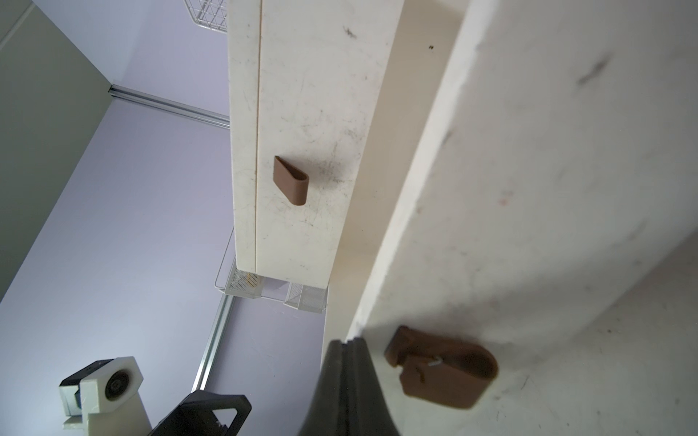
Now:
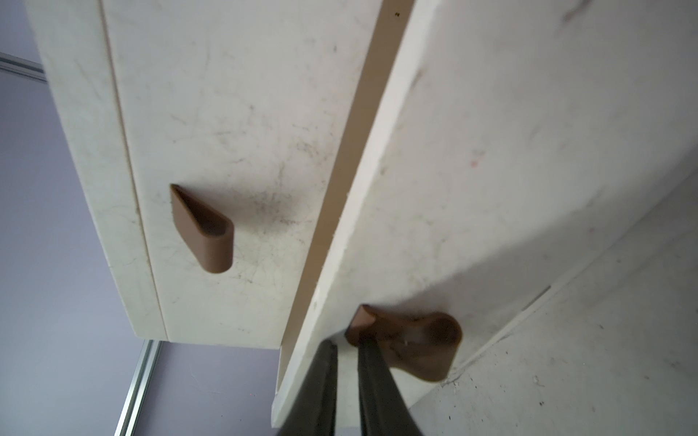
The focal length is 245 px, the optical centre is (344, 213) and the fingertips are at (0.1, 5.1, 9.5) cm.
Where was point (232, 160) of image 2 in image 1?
[309, 141]
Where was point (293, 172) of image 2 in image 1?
[342, 148]
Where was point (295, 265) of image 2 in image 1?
[341, 213]
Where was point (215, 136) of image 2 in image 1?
[301, 127]
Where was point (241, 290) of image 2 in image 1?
[306, 231]
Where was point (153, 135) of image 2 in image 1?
[271, 128]
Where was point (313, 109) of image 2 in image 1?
[354, 110]
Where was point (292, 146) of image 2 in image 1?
[341, 132]
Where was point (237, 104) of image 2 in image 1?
[314, 109]
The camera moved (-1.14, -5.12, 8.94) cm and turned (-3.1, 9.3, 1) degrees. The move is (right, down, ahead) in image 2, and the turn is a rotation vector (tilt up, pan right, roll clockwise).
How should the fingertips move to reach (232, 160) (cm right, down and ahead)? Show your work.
Match in image 1: (309, 141)
Lens distortion: small, but non-square pixels can throw off triangulation
Estimated depth ≈ 9.4 cm
Right of the camera = (x − centre x) × depth ÷ focal length = (232 − 344) × 9.4 ÷ 245 = -4.3 cm
Down from the camera = (y − centre y) × depth ÷ focal length = (160 − 213) × 9.4 ÷ 245 = -2.0 cm
From the fingertips = (right, down, depth) − fingertips = (-4.3, -2.0, 9.4) − (0.1, 5.1, 9.5) = (-4.4, -7.1, -0.1) cm
Is that point where the fingertips would close? no
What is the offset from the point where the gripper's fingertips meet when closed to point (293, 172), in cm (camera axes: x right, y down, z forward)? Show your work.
Match in image 1: (342, 148)
Lens distortion: small, but non-square pixels can throw off triangulation
Estimated depth ≈ 9.9 cm
Right of the camera = (x − centre x) × depth ÷ focal length = (293 − 344) × 9.9 ÷ 245 = -2.1 cm
Down from the camera = (y − centre y) × depth ÷ focal length = (172 − 213) × 9.9 ÷ 245 = -1.7 cm
From the fingertips = (right, down, depth) − fingertips = (-2.1, -1.7, 9.9) − (0.1, 5.1, 9.5) = (-2.2, -6.8, 0.4) cm
Is that point where the fingertips would close? no
